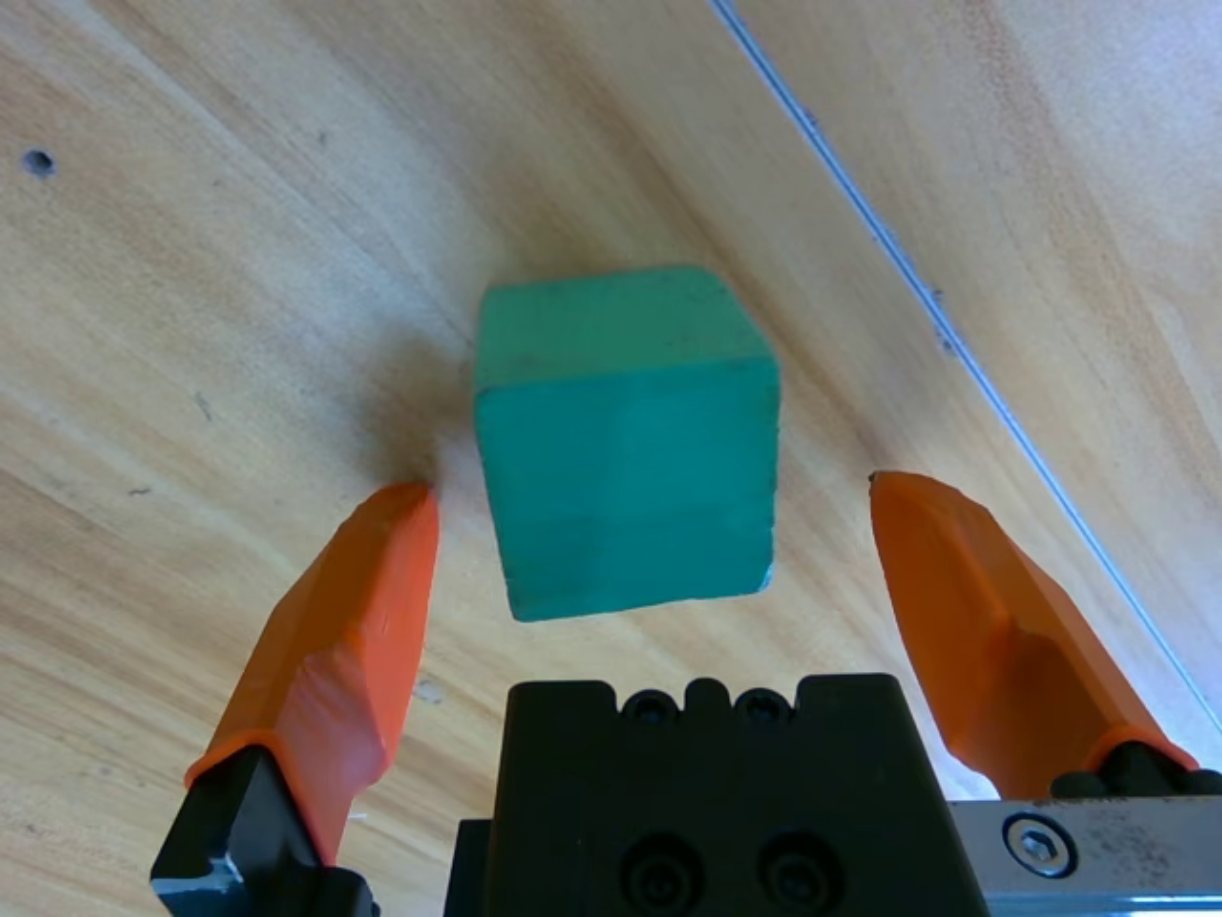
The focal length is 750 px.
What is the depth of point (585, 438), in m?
0.10
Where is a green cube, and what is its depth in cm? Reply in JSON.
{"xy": [631, 386], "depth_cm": 9.7}
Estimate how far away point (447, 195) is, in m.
0.12
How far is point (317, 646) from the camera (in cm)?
9.5
